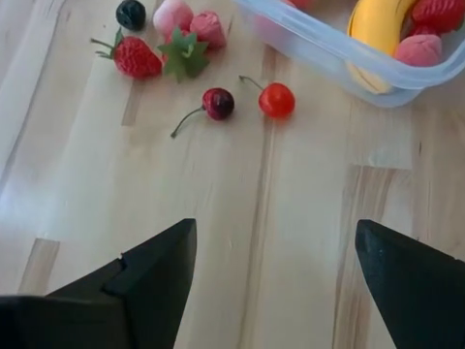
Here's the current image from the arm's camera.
Horizontally, the red cherry @ (219, 103) is offset from the gripper to the left.
To bring the tool in line with the banana @ (376, 28), nudge it right.
Straight-line range from the fingertips to the strawberry @ (137, 61): 20.0 cm.
In the gripper's forward direction, the gap from the tips to the red cherry @ (219, 103) measures 13.1 cm.
In the eye-in-hand camera, the up/down gap between the gripper's aim and the banana @ (376, 28) is 7.7 cm up.
